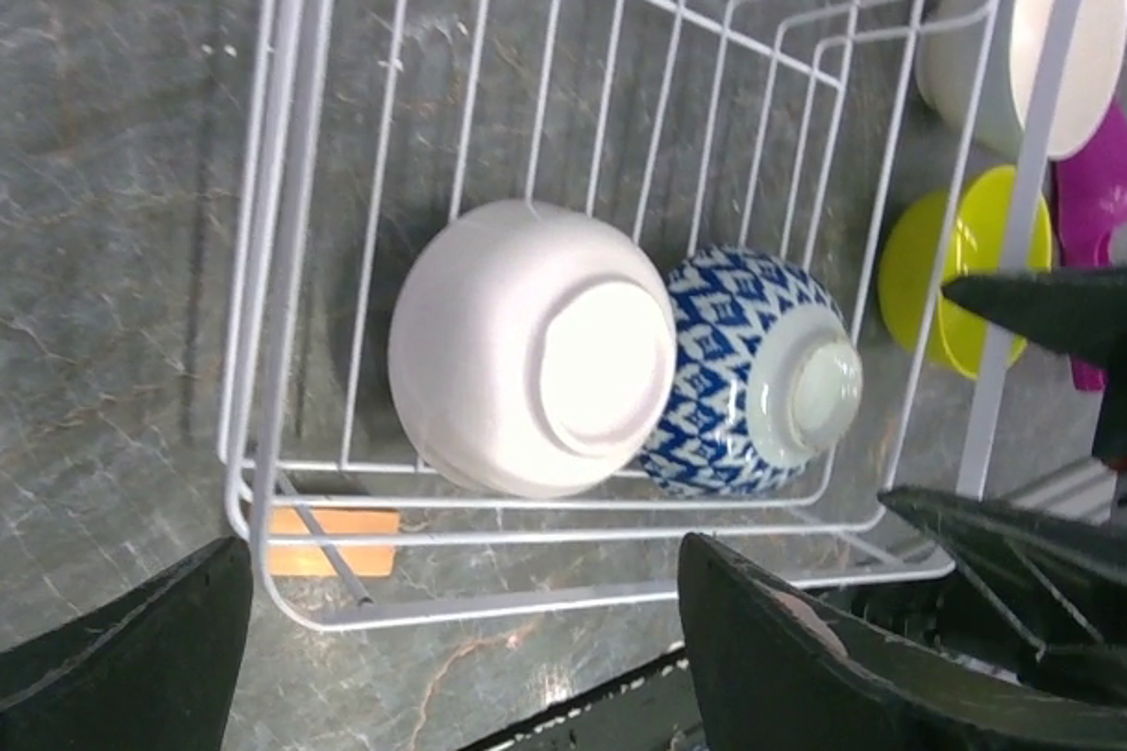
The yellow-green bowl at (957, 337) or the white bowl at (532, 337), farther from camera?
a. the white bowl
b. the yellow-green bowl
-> b
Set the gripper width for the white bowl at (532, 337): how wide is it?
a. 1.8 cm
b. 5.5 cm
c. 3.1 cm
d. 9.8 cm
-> d
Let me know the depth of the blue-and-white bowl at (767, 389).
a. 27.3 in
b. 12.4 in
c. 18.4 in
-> b
